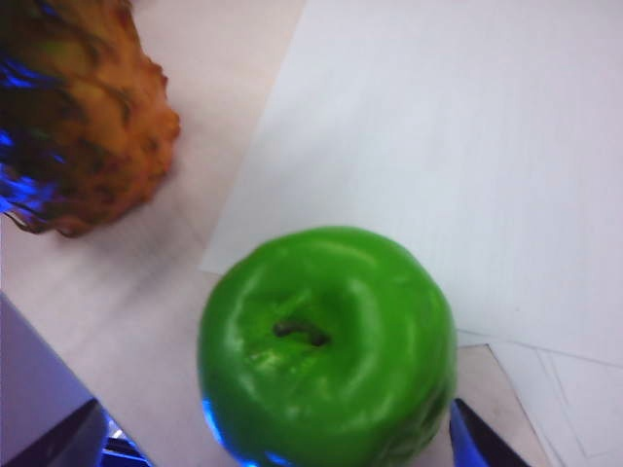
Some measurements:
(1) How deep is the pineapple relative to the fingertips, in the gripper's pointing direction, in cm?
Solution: That'd be 8.8 centimeters.
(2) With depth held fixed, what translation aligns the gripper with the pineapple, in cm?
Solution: That's 7.2 centimeters to the left and 3.2 centimeters up.
